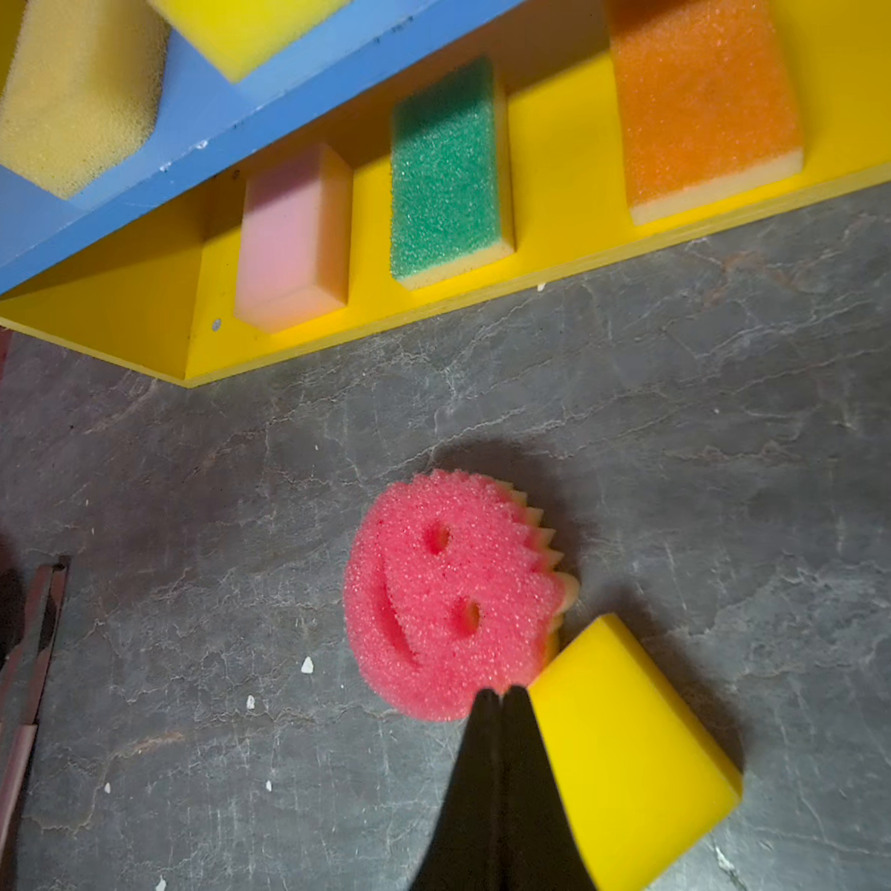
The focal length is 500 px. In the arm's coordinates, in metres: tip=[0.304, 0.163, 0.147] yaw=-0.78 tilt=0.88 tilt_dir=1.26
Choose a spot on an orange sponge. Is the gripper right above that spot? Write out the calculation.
Orange sponge: at (712, 137)
Where the gripper would land: (628, 655)
Error right in the image ≈ 0.053 m
Error up in the image ≈ 0.195 m
Image right, in the arm's axes = (cos(yaw), sin(yaw)) = (cos(-0.78), sin(-0.78)) = (0.711, -0.703)
Image up, in the arm's axes = (-sin(yaw), cos(yaw)) = (0.703, 0.711)
Move = error right × image right + error up × image up = 0.053 × (0.711, -0.703) + 0.195 × (0.703, 0.711) = (0.175, 0.101) m
Target = tip + move = (0.304, 0.163) + (0.175, 0.101) = (0.479, 0.264) m
Distance to move = √(0.175² + 0.101²) = 0.202 m
Lined up (within 0.02 m)? 0.202 ≥ 0.02, so no
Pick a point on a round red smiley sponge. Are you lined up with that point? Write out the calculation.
Round red smiley sponge: at (459, 598)
Where the gripper would land: (628, 655)
Error right in the image ≈ -0.068 m
Error up in the image ≈ 0.019 m
Image right, in the arm's axes = (cos(yaw), sin(yaw)) = (cos(-0.78), sin(-0.78)) = (0.711, -0.703)
Image up, in the arm's axes = (-sin(yaw), cos(yaw)) = (0.703, 0.711)
Move = error right × image right + error up × image up = -0.068 × (0.711, -0.703) + 0.019 × (0.703, 0.711) = (-0.035, 0.061) m
Target = tip + move = (0.304, 0.163) + (-0.035, 0.061) = (0.269, 0.224) m
Distance to move = √((-0.035)² + 0.061²) = 0.070 m
Lined up (within 0.02 m)? 0.070 ≥ 0.02, so no
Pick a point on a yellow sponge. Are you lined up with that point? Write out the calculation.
Yellow sponge: at (79, 103)
Where the gripper would land: (628, 655)
Error right in the image ≈ -0.149 m
Error up in the image ≈ 0.180 m
Image right, in the arm's axes = (cos(yaw), sin(yaw)) = (cos(-0.78), sin(-0.78)) = (0.711, -0.703)
Image up, in the arm's axes = (-sin(yaw), cos(yaw)) = (0.703, 0.711)
Move = error right × image right + error up × image up = -0.149 × (0.711, -0.703) + 0.180 × (0.703, 0.711) = (0.021, 0.233) m
Target = tip + move = (0.304, 0.163) + (0.021, 0.233) = (0.325, 0.396) m
Distance to move = √(0.021² + 0.233²) = 0.234 m
Lined up (within 0.02 m)? 0.234 ≥ 0.02, so no
